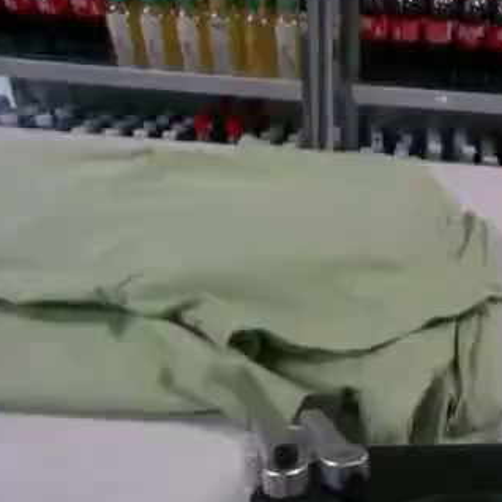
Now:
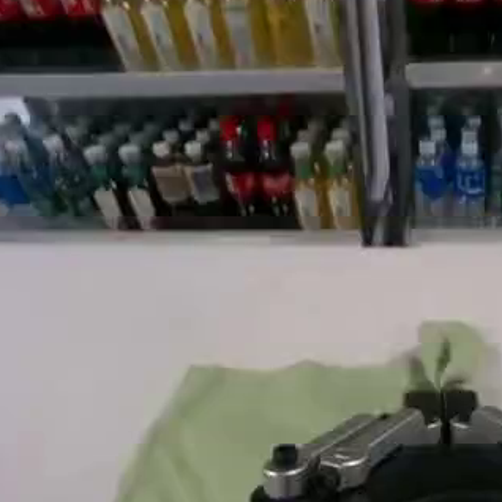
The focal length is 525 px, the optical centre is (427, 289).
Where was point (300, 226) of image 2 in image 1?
hidden
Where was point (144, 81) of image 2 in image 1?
[133, 75]
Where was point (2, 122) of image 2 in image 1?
out of view
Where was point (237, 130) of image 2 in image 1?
[209, 125]
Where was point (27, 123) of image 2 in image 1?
[14, 105]
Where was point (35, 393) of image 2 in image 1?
[109, 185]
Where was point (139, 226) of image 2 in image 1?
hidden
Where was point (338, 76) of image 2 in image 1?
[298, 88]
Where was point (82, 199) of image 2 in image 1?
hidden
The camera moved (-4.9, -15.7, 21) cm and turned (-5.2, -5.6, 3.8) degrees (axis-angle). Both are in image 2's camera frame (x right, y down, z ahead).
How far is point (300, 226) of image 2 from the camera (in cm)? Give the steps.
Same point in image 1: hidden, so can't triangulate
Depth ≈ 112.5 cm
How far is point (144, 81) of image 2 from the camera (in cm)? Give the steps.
Same point in image 1: (133, 75)
Lens distortion: small
Without the rotation = (133, 75) rotated by (5.2, 5.6, -3.8) degrees = (173, 48)
Shift in y = 48 - 81 = -33 px
Pixels from centre = 48 - 289 = -241 px
Depth = (focal length × move down - pixels from centre × move ahead) / shift = (525 × (-15.7) - (-241) × 21) / (-33) = (-8242.5 - (-5061)) / (-33) = -3181.5 / (-33) = 96.4 cm
